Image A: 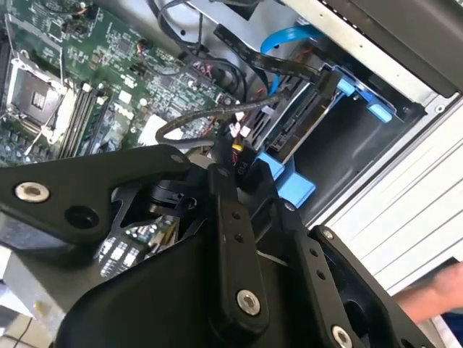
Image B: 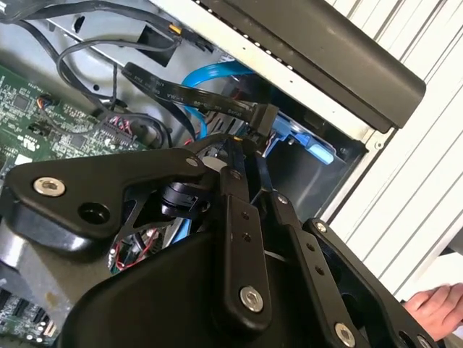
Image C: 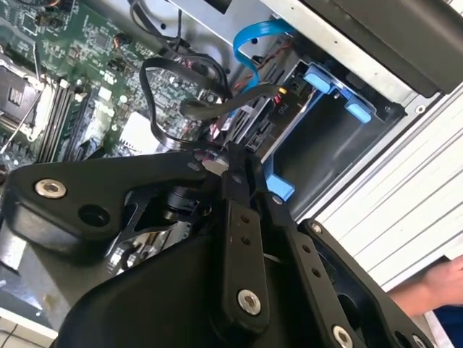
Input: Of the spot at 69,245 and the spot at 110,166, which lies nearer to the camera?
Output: the spot at 69,245
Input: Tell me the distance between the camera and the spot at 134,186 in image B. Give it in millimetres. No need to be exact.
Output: approx. 87 mm
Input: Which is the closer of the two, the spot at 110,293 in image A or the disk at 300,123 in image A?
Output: the spot at 110,293 in image A
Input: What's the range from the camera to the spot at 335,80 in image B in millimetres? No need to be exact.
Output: approx. 144 mm
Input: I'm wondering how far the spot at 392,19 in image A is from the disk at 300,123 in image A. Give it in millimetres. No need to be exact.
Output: approx. 79 mm
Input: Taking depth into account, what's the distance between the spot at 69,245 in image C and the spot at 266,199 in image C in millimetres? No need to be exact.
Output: approx. 77 mm
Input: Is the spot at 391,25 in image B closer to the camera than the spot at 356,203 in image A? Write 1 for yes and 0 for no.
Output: 1
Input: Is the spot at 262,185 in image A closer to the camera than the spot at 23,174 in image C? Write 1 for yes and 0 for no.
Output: 0
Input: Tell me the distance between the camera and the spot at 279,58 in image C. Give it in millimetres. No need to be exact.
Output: approx. 199 mm
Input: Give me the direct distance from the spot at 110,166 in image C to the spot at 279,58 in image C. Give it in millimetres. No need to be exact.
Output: approx. 153 mm
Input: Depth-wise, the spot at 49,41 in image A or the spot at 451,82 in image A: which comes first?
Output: the spot at 451,82 in image A
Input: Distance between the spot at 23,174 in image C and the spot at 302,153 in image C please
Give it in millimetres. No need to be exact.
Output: approx. 233 mm
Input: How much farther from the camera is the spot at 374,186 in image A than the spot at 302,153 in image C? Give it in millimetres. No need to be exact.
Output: 111 mm
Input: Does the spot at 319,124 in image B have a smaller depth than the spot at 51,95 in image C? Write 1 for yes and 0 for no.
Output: 1
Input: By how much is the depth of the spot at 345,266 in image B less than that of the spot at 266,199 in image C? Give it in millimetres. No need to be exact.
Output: 20 mm
